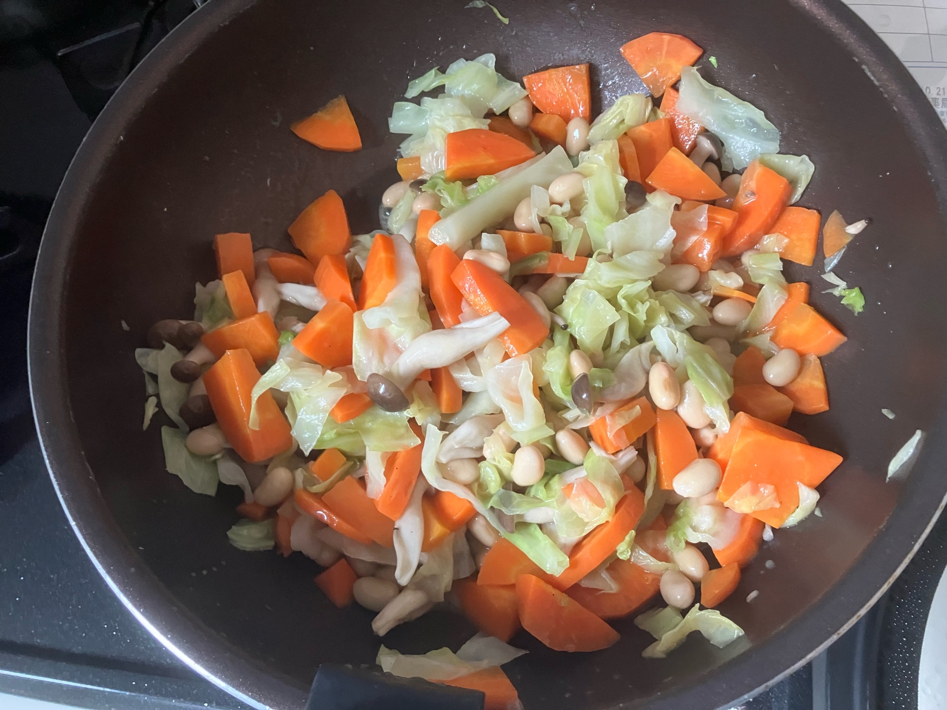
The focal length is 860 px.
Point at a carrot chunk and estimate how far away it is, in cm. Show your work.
Location: (237, 408)
Opposite edges: (219, 359), (270, 456)
Apparent size = √((270 − 219)² + (456 − 359)²) = 110 px
Physical size ≈ 3.4 cm
Depth = focal length × physical size ÷ apparent size = 860 × 3.4 ÷ 110 = 26.6 cm
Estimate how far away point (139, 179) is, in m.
0.259
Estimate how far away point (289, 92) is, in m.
0.297
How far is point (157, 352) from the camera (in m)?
0.263
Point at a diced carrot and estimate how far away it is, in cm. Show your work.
Location: (775, 470)
Opposite edges: (723, 472), (841, 462)
Apparent size = √((841 − 723)² + (472 − 462)²) = 118 px
Physical size ≈ 3.4 cm
Depth = focal length × physical size ÷ apparent size = 860 × 3.4 ÷ 118 = 24.8 cm
